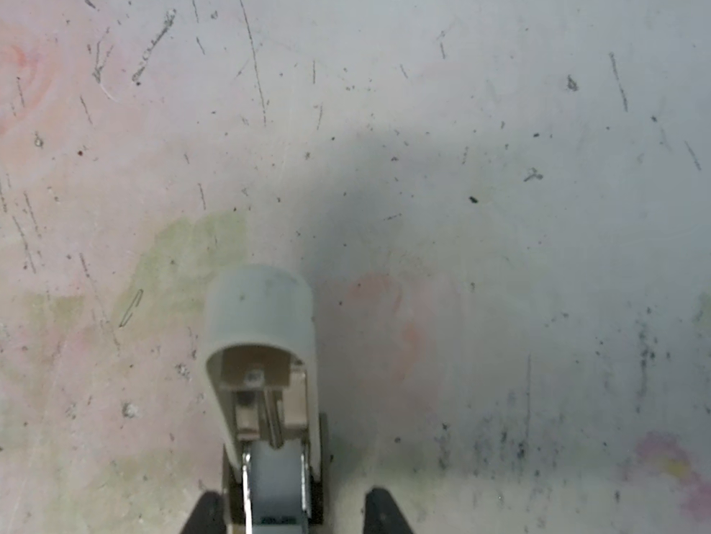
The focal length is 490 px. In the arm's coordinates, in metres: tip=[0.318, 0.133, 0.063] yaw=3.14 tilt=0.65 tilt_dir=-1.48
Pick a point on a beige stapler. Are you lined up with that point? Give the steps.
Beige stapler: at (259, 325)
Spot straight below the gripper: (290, 479)
Gap right in the picture ~ -0.003 m
Gap up in the picture ~ 0.034 m
Picture right, in the arm's axes = (cos(yaw), sin(yaw)) = (cos(3.14), sin(3.14)) = (-1.000, 0.002)
Picture up, in the arm's axes = (-sin(yaw), cos(yaw)) = (-0.002, -1.000)
Move = gap right * picture right + gap up * picture up = -0.003 * (-1.000, 0.002) + 0.034 * (-0.002, -1.000) = (0.003, -0.034) m
Target = tip + move = (0.318, 0.133) + (0.003, -0.034) = (0.321, 0.099) m
Length of the move = sqrt(0.003**2 + (-0.034)**2) = 0.034 m
Lined up (within 0.02 m)? 0.034 >= 0.02, so no
